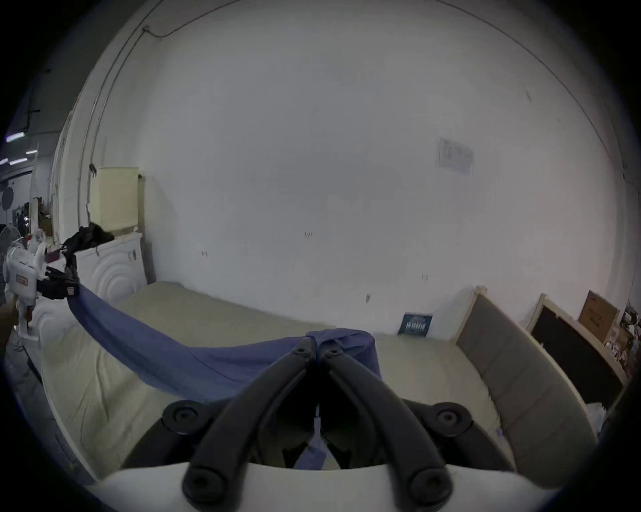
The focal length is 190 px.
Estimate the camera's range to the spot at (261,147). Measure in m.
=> 0.792 metres.
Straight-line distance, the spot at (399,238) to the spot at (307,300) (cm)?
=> 57.0 centimetres.
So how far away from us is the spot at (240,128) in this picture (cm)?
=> 76.3 centimetres.
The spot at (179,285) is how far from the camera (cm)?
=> 102.4 centimetres.
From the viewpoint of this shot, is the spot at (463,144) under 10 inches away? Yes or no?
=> No.
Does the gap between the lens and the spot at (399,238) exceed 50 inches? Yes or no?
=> No.
